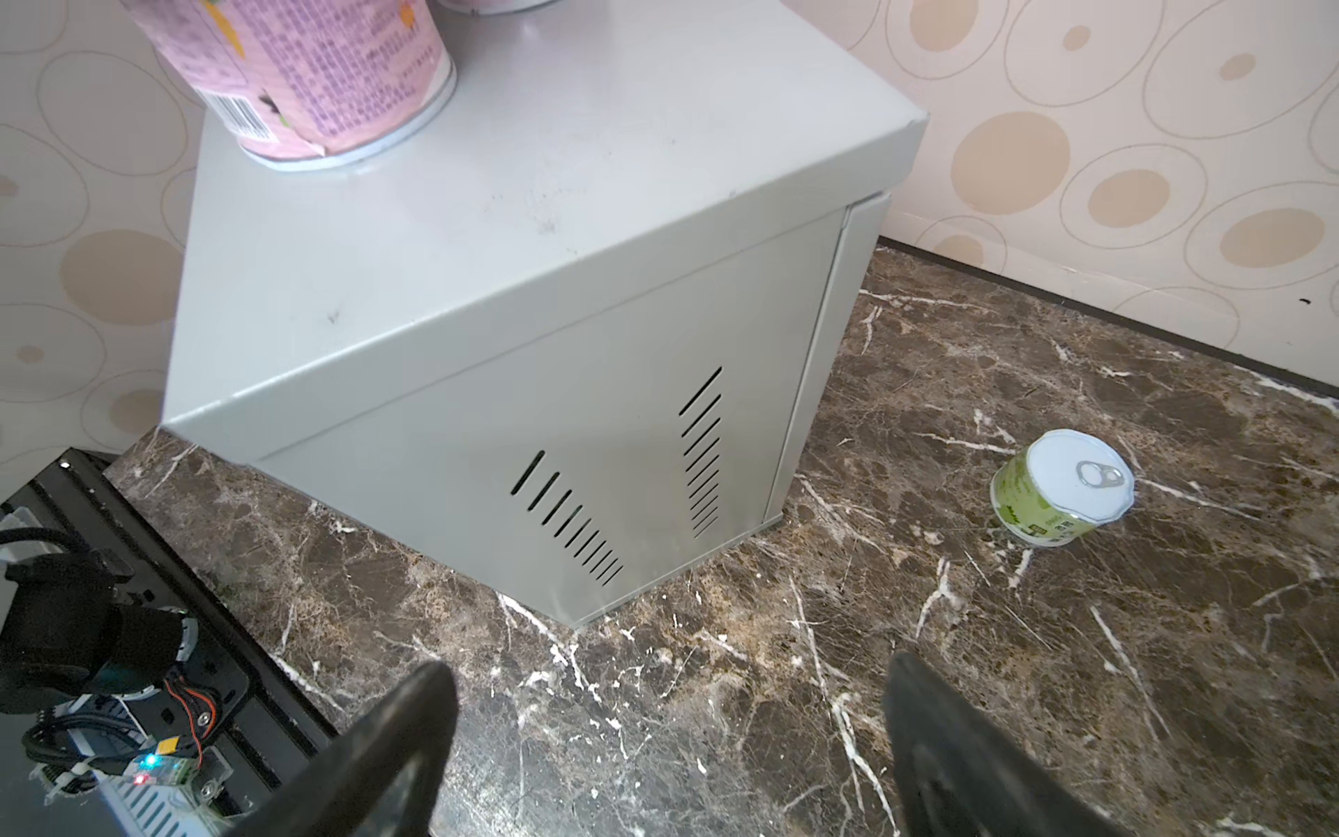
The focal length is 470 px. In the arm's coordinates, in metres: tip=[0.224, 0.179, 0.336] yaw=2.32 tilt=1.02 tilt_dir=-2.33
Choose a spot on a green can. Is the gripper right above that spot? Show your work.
Green can: pixel (1062, 485)
Spot straight below the gripper: (704, 710)
Offset right in the image ≈ 0.291 m
Offset up in the image ≈ 0.139 m
Image right, in the arm's axes = (cos(yaw), sin(yaw)) = (cos(2.32), sin(2.32)) = (-0.681, 0.732)
Image up, in the arm's axes = (-sin(yaw), cos(yaw)) = (-0.732, -0.681)
Move = offset right × image right + offset up × image up = 0.291 × (-0.681, 0.732) + 0.139 × (-0.732, -0.681) = (-0.300, 0.118) m
New position = tip + move = (0.224, 0.179) + (-0.300, 0.118) = (-0.076, 0.297) m
Distance to move = √((-0.300)² + 0.118²) = 0.322 m
Lined up (within 0.02 m)? 0.322 ≥ 0.02, so no
